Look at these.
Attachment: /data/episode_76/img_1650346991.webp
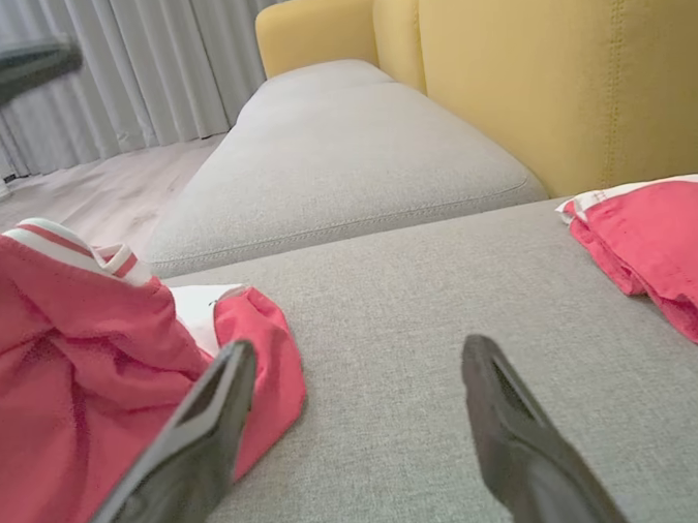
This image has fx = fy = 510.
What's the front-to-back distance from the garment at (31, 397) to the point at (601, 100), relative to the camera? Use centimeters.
about 37.1 centimetres
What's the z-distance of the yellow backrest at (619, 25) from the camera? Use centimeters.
about 53.0 centimetres
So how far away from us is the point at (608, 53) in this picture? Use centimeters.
about 54.7 centimetres
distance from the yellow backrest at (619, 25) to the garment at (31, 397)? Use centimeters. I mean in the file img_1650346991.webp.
about 59.5 centimetres
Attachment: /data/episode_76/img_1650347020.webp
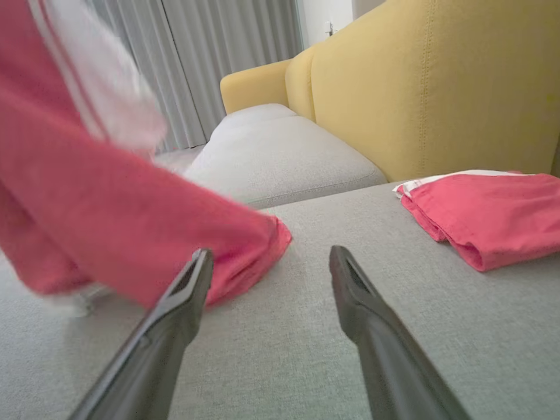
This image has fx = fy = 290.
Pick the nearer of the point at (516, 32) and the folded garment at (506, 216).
the folded garment at (506, 216)
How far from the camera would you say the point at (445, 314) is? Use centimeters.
about 21.3 centimetres
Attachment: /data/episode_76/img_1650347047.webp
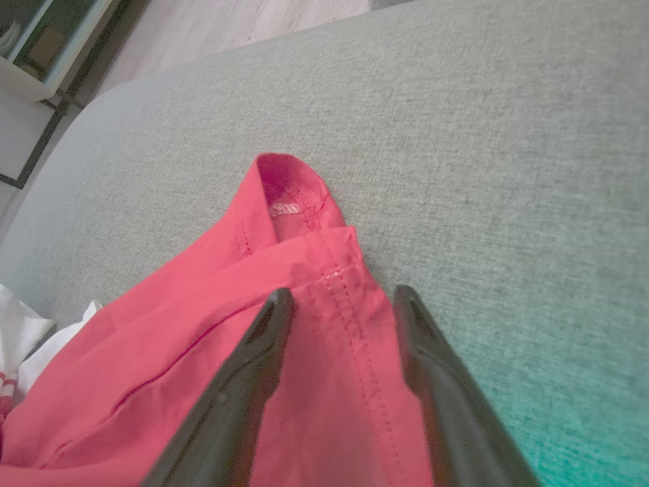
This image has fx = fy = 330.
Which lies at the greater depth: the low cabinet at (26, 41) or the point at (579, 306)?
the low cabinet at (26, 41)
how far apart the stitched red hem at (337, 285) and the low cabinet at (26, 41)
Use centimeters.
about 213.6 centimetres
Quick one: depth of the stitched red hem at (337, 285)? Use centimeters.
about 11.3 centimetres
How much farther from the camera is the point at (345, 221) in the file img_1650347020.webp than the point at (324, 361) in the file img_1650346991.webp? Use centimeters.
8.1 centimetres
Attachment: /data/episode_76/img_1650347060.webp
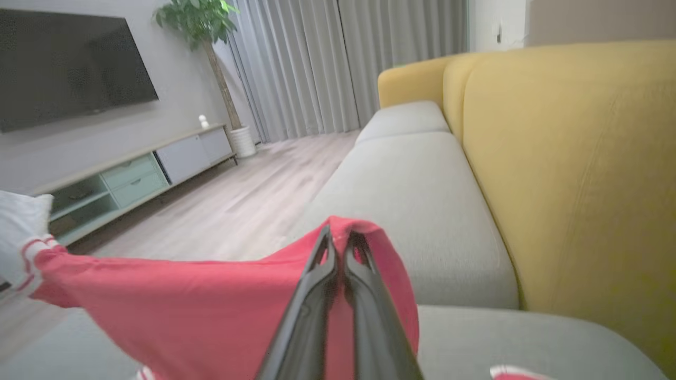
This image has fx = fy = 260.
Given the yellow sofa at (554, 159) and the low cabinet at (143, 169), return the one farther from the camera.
the low cabinet
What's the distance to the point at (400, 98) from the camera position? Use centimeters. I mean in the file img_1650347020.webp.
about 59.1 centimetres
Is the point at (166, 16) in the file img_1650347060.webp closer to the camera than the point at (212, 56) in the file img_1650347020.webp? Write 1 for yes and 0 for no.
1
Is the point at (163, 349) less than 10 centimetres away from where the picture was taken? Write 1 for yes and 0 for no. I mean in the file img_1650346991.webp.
0
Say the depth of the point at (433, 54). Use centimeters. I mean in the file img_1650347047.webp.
about 16.5 centimetres
